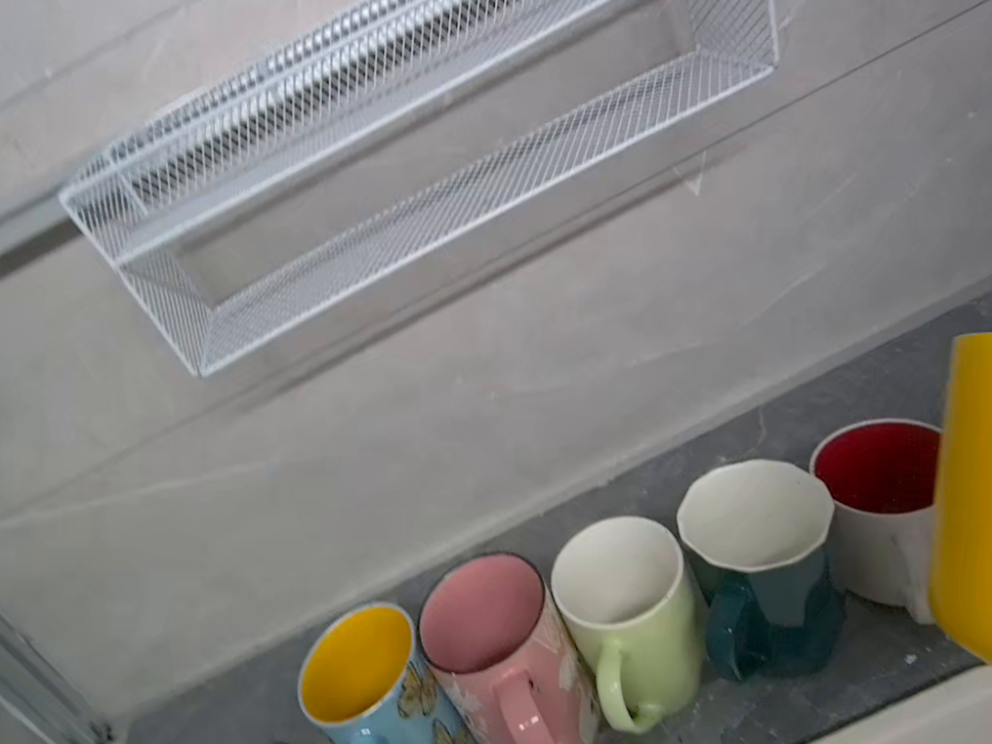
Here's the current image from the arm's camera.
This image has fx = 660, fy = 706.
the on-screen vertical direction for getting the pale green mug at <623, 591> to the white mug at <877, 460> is up
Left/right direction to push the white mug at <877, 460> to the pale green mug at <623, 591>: left.
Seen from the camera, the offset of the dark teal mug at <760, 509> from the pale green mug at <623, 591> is 76 millimeters right, 57 millimeters up and 34 millimeters back.
